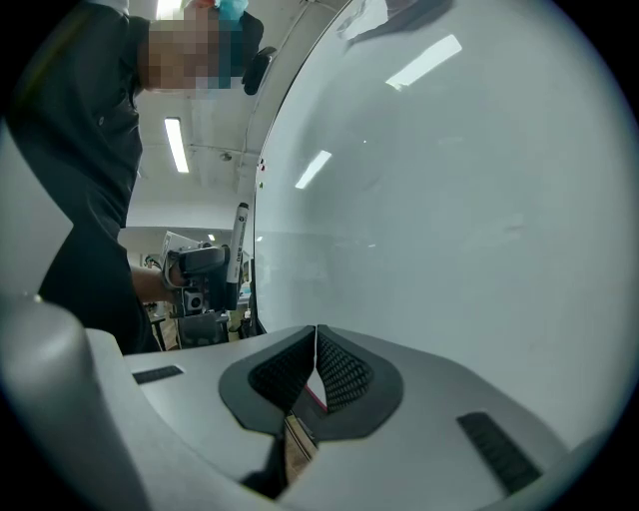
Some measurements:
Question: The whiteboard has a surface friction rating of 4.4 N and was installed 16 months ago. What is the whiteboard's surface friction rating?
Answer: 4.4 N

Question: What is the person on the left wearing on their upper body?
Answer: A dark top

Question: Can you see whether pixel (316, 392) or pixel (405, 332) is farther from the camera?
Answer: Depth comparison of pixel (316, 392) and pixel (405, 332): the farther is pixel (316, 392).

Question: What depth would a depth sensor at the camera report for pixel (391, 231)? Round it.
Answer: The camera is separated from pixel (391, 231) by 11 cm.

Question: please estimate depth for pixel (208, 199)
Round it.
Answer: Seen from the camera, pixel (208, 199) lies at a depth of 287 cm.

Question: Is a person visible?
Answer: Yes

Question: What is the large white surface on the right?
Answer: Whiteboard

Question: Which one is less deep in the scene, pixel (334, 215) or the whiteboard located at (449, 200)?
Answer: Pixel (334, 215) and the whiteboard located at (449, 200) differ in depth, and the closer of them is the whiteboard located at (449, 200).

